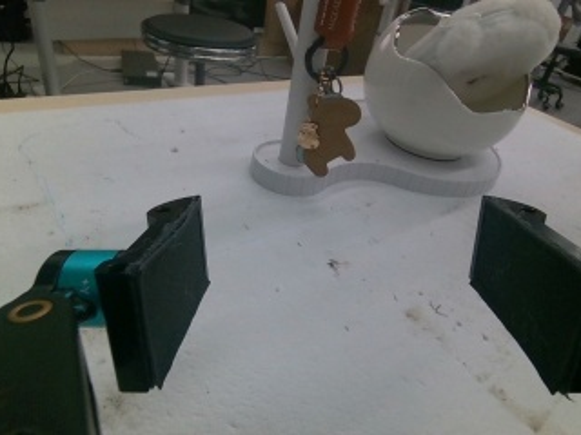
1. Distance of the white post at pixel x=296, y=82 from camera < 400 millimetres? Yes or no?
yes
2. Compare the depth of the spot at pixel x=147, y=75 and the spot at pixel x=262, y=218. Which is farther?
the spot at pixel x=147, y=75
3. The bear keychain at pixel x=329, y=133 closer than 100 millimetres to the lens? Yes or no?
no
